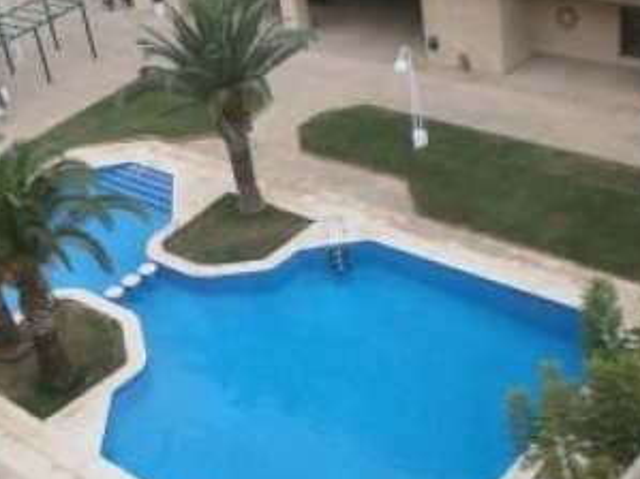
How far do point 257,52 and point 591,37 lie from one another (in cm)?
1094

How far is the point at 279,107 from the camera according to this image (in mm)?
30573

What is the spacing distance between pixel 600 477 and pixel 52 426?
36.1 feet

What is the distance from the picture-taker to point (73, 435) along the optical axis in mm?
20114

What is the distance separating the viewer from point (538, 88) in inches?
1170

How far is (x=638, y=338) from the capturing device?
1451cm

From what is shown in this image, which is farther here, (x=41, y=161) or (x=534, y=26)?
(x=534, y=26)

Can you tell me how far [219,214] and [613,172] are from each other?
9.11 m

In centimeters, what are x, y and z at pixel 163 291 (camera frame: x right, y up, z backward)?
(-356, -119, -2457)

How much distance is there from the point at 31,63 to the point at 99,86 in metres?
3.84

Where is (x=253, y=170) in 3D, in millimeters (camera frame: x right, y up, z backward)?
(-1609, 1677, -26206)

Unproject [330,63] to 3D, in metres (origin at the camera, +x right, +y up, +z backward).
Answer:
(0.30, 5.29, -32.78)

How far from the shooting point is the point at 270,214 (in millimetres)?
25846

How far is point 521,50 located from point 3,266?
1712 centimetres

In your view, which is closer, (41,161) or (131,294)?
(41,161)

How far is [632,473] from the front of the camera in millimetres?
11450

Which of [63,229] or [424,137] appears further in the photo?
[424,137]

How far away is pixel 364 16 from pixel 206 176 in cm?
1047

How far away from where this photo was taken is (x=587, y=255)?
2272cm

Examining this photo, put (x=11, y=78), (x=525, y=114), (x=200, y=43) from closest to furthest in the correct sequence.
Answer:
(x=200, y=43)
(x=525, y=114)
(x=11, y=78)

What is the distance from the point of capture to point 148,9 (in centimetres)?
3900

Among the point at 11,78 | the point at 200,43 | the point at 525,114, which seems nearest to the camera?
the point at 200,43

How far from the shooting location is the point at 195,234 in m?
25.7
